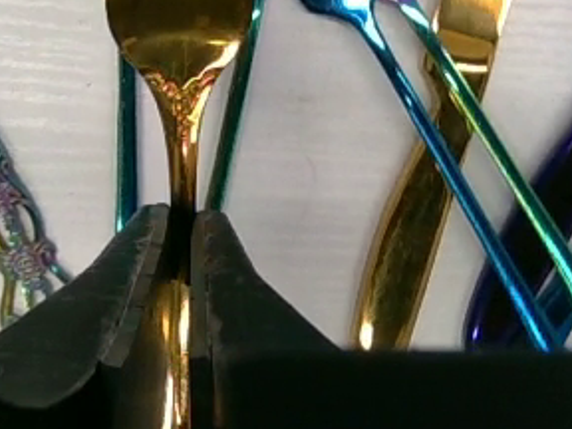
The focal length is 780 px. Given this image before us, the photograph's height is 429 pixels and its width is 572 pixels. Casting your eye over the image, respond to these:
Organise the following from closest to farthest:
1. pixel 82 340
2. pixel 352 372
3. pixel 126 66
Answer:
pixel 352 372
pixel 82 340
pixel 126 66

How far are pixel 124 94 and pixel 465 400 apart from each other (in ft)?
0.579

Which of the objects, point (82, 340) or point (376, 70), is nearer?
point (82, 340)

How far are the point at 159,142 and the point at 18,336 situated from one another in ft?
0.413

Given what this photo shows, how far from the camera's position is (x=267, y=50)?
203 millimetres

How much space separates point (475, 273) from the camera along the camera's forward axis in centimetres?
23.4

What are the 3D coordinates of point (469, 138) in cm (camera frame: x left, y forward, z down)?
(-5.0, 21.7, -2.1)

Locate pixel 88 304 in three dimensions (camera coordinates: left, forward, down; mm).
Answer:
(24, 94, 11)

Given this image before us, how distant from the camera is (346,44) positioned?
206 millimetres

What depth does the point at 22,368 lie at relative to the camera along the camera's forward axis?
0.074 metres

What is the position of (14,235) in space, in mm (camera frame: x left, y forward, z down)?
(73, 206, 6)

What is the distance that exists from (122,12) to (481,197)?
0.131 meters

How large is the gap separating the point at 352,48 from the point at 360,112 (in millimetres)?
18

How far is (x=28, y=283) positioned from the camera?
0.211 m

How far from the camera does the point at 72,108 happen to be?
19.9cm

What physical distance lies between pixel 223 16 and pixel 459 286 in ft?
0.433

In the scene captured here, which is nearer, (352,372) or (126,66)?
(352,372)

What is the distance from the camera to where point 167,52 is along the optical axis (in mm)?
132

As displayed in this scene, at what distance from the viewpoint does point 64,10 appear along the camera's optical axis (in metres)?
0.191

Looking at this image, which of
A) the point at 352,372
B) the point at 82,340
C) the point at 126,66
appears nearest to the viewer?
the point at 352,372

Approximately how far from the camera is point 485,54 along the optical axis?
21.0 centimetres

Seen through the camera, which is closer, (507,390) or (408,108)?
(507,390)

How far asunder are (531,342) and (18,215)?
15.1 centimetres
